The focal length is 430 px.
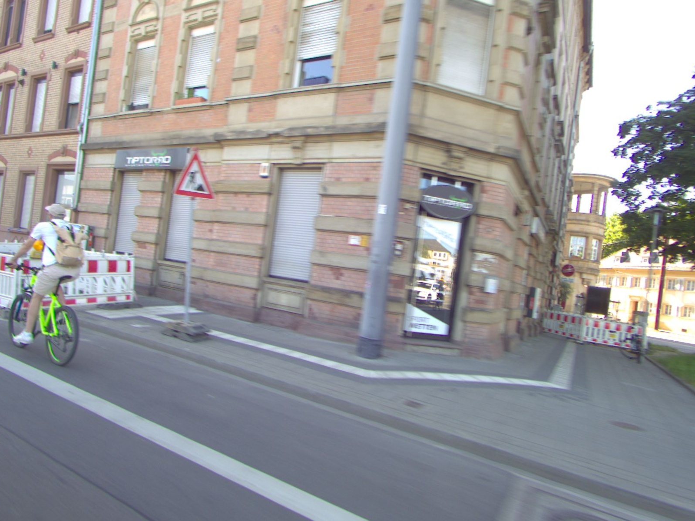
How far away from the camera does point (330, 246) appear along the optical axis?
851 centimetres

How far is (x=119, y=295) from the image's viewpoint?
29.3ft

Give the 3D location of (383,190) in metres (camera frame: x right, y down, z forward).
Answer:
(0.59, -1.10, 7.10)

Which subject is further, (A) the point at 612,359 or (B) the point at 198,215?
(A) the point at 612,359

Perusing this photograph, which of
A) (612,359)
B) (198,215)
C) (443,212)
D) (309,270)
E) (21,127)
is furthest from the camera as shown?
(21,127)

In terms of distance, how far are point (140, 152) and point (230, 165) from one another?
337 cm

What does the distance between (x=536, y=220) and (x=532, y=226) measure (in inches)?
8.7

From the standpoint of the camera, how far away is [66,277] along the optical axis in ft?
15.8

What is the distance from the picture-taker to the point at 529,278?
14930 millimetres

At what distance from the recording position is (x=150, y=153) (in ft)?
37.2

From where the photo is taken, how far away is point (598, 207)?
3969 cm

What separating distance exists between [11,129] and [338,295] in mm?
15214

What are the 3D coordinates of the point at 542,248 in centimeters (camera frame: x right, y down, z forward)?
(793, -44, 1769)

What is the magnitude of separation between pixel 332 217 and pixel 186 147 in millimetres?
4986

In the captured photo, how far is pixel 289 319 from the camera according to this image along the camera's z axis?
8943 millimetres

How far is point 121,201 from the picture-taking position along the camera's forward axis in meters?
12.6

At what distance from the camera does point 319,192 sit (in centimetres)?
867

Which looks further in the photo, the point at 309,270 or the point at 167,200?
the point at 167,200

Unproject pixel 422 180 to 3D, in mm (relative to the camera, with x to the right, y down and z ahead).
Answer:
(1498, -1542, 8691)

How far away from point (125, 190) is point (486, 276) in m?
10.4

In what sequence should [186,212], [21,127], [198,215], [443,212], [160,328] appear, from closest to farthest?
[160,328] < [443,212] < [198,215] < [186,212] < [21,127]

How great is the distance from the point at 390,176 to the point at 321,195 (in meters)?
2.06
